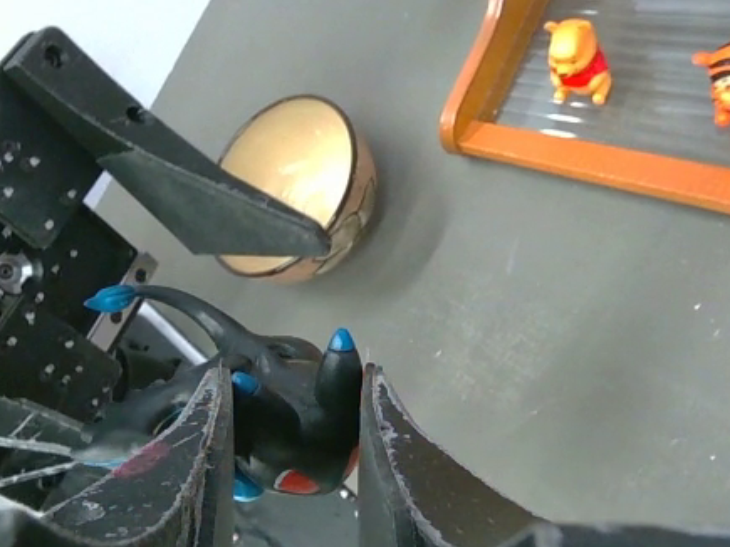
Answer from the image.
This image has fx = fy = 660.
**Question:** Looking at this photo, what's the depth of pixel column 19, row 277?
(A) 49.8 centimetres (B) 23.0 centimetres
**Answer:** (B)

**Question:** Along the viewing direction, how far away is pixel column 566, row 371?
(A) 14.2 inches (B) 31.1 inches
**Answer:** (A)

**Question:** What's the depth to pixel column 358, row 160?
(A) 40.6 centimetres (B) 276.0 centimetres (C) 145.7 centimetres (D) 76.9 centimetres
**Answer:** (A)

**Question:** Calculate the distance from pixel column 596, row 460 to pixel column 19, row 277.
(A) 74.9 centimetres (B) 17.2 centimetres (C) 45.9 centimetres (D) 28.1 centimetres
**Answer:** (D)

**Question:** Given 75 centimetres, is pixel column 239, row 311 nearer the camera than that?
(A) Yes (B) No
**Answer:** (A)

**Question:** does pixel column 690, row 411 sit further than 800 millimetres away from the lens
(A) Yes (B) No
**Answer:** (B)

